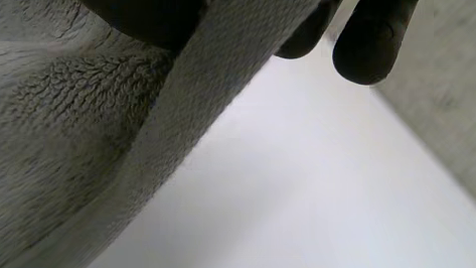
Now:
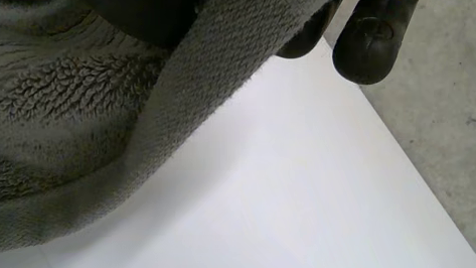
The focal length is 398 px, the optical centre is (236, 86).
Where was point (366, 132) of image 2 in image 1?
[456, 221]
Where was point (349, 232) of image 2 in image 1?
out of view
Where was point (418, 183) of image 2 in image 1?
out of view
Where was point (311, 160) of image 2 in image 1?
[393, 266]
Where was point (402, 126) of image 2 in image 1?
out of view
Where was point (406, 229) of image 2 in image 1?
out of view
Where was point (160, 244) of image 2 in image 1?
out of view
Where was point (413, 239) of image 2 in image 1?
out of view
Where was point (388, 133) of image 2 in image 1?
out of view
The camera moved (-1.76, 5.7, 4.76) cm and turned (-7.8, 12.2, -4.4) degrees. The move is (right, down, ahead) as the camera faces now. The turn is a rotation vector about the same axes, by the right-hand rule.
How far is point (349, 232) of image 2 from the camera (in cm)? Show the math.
In image 1: out of view, so can't triangulate
Estimated depth ~ 36.1 cm
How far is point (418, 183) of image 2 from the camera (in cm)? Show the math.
In image 1: out of view, so can't triangulate
Estimated depth ~ 57.6 cm
